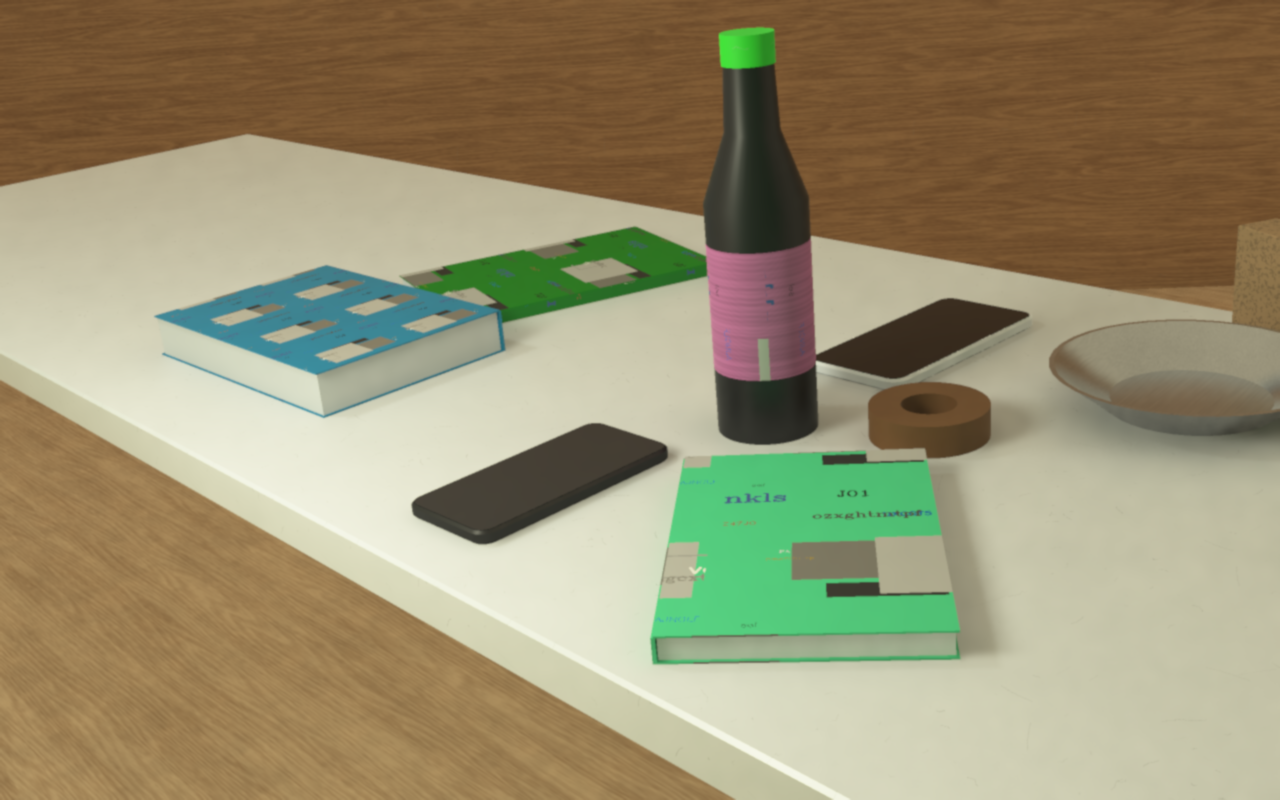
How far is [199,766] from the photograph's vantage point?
2010mm

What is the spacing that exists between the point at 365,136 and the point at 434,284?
2.660 m

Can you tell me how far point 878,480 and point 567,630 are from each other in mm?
191

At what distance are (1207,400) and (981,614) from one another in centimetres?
27.8

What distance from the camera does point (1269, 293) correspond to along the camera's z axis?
90.4 cm

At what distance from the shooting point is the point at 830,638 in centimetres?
62.2

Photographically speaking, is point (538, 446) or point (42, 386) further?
point (42, 386)

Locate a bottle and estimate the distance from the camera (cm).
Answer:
(759,258), 80.5 cm

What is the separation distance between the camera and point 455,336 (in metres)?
1.011

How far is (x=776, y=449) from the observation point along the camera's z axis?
0.839 m

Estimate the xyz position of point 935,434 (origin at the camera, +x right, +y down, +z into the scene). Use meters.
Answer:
(0.163, 0.019, 0.804)

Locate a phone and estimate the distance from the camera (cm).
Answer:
(921,343), 96.1 cm

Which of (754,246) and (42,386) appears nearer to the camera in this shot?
(754,246)

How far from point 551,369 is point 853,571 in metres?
0.380

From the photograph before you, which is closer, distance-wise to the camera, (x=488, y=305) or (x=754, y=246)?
(x=754, y=246)

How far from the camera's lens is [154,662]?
90.02 inches

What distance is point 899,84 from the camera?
11.441 feet

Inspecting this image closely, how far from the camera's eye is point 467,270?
47.71 inches

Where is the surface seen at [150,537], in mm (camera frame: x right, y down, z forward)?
(-913, 256, 2720)
